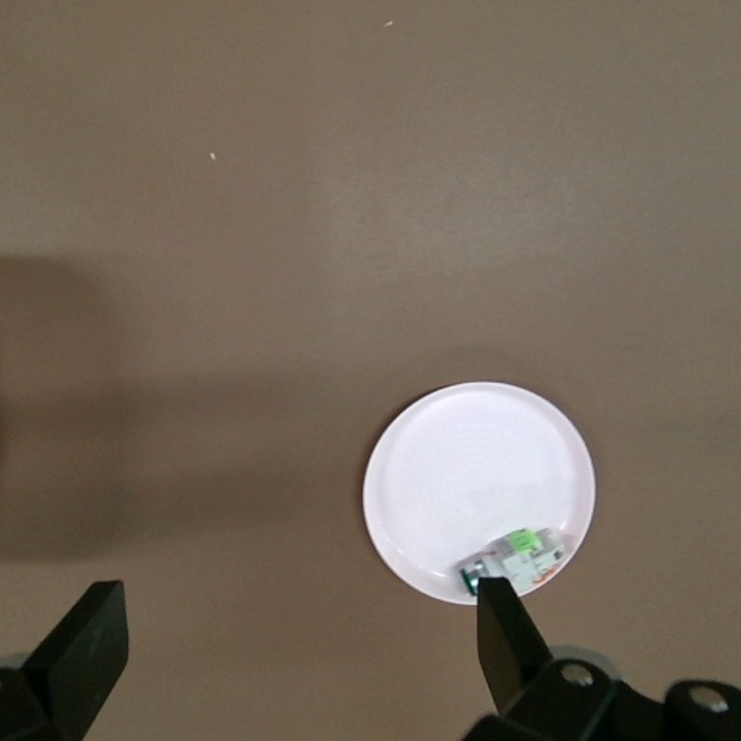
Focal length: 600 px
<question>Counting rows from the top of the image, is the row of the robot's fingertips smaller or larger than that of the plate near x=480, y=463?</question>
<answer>larger</answer>
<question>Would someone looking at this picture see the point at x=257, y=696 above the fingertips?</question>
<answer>no</answer>
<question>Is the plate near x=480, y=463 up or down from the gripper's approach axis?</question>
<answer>down</answer>
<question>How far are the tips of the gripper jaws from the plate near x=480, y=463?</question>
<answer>approx. 0.348 meters</answer>
